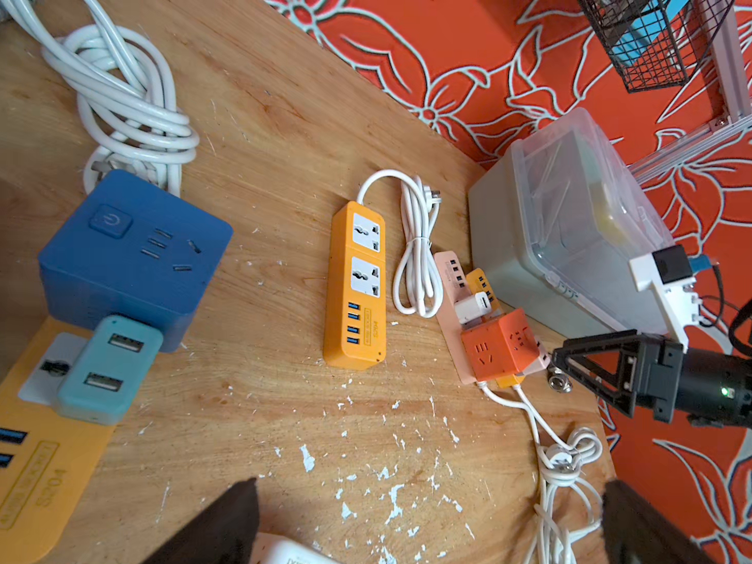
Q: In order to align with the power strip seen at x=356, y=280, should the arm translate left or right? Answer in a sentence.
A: In the photo, the power strip seen at x=356, y=280 is found to the left of the gripper.
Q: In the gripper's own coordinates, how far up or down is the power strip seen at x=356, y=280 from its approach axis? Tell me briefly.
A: Go 4.7 cm down.
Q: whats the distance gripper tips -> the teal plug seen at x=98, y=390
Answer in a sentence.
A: The straight-line distance between the gripper tips and the teal plug seen at x=98, y=390 is 15.6 cm.
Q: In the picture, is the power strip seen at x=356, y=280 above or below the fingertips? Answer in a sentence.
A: In the picture, the power strip seen at x=356, y=280 is above the fingertips.
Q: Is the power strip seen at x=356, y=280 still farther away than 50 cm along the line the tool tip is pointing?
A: No
